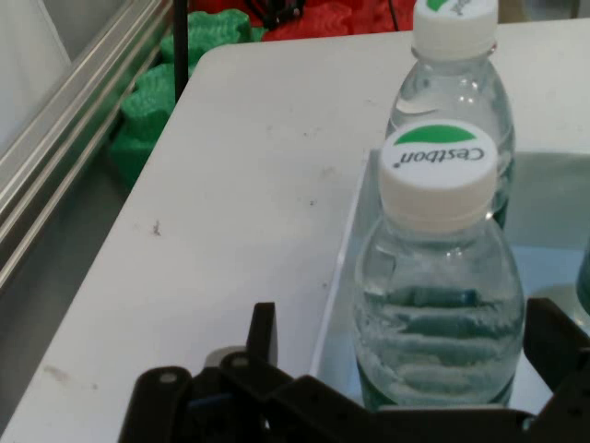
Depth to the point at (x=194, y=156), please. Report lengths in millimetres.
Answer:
496 mm.
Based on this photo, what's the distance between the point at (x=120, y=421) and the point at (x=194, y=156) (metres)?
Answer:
0.245 m.
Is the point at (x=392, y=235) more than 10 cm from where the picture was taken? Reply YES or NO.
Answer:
YES.
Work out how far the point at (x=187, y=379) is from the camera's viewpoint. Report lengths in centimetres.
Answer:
12.3 cm.
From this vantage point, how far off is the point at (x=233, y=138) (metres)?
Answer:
0.506 m.
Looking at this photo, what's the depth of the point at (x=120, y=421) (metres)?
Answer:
0.323 m.
